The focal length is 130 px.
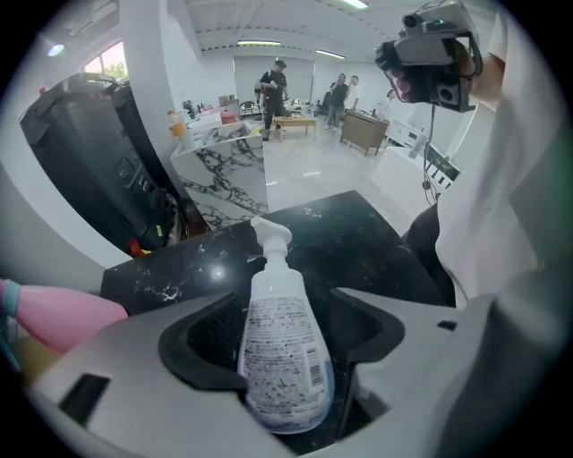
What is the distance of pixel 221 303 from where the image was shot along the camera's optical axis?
0.07 meters

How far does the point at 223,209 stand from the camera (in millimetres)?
837

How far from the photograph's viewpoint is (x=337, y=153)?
2.51 m

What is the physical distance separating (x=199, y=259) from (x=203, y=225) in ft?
2.92

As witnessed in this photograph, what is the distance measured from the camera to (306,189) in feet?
5.72

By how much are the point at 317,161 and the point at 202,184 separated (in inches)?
83.06

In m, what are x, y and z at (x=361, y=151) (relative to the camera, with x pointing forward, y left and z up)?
(2.714, -1.808, 1.780)

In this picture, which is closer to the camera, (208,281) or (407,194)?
(208,281)

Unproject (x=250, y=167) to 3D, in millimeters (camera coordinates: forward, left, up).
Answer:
(693, 190, 322)

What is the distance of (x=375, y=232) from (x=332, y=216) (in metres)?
0.07

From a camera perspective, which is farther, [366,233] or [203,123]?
[203,123]

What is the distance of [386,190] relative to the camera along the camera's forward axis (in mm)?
1710

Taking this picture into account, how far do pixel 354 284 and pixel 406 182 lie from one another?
201.5 cm

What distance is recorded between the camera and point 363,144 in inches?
99.58

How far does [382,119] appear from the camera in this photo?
2115 millimetres

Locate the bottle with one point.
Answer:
(282, 349)

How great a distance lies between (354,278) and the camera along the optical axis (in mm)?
137

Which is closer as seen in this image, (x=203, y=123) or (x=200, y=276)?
(x=200, y=276)
